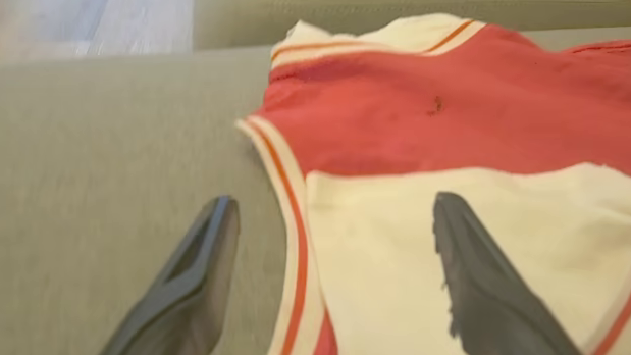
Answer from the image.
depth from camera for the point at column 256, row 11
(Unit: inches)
The camera is 20.6in from the point at column 256, row 11.
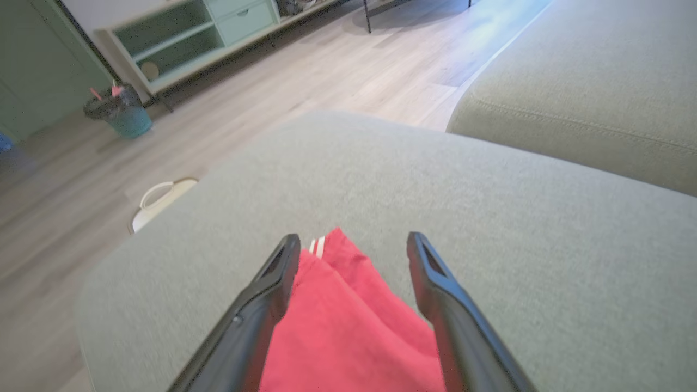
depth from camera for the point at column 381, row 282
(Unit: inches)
The camera is 7.2in from the point at column 381, row 282.
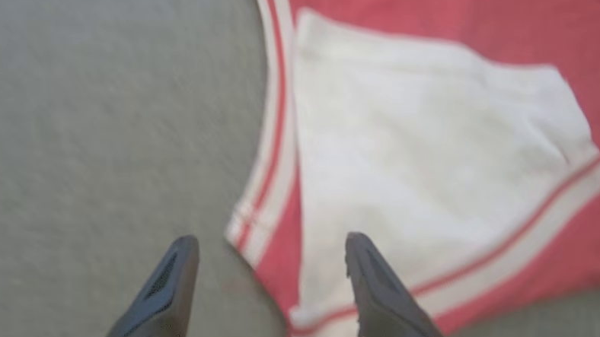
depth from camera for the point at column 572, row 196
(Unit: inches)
The camera is 6.4in from the point at column 572, row 196.
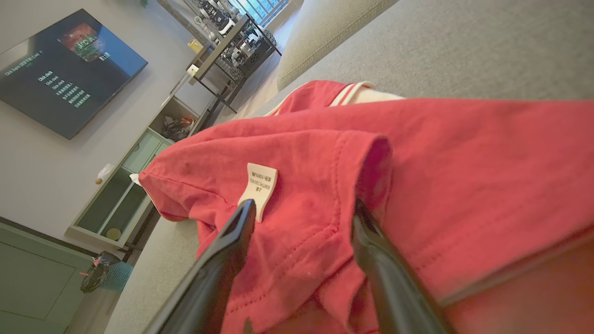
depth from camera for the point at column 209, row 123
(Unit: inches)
The camera is 110.7in from the point at column 209, row 123.
